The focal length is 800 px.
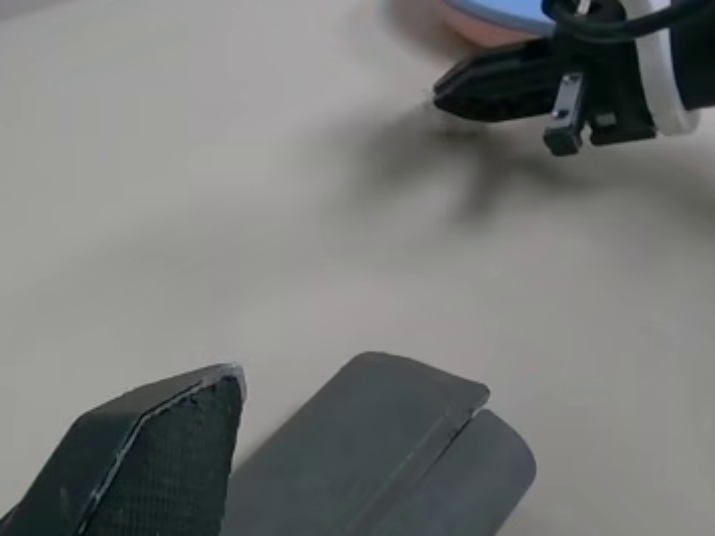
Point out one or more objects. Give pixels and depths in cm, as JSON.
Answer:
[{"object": "pink plate", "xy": [464, 23], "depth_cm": 43.5}]

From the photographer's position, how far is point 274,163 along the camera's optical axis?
36.4 cm

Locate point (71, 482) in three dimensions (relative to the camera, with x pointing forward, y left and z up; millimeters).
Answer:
(69, 24, -18)

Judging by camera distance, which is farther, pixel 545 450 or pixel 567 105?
pixel 567 105

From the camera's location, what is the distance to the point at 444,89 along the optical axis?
0.359 metres

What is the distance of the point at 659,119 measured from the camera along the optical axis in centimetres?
30.4

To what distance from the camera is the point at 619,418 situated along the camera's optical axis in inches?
9.35

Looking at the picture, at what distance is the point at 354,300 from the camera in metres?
0.288

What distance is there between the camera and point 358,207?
1.095 ft

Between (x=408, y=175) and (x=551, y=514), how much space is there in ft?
0.590

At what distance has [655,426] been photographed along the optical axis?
0.234 m

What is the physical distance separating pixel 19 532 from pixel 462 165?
31.1cm

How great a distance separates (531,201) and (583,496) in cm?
15.0

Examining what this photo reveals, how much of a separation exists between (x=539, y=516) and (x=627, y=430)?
0.043 m

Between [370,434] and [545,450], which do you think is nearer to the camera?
[370,434]

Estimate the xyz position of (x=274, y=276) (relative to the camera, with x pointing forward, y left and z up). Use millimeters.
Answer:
(300, 30, -3)

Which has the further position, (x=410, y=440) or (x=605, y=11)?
(x=605, y=11)

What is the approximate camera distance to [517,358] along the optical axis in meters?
0.261
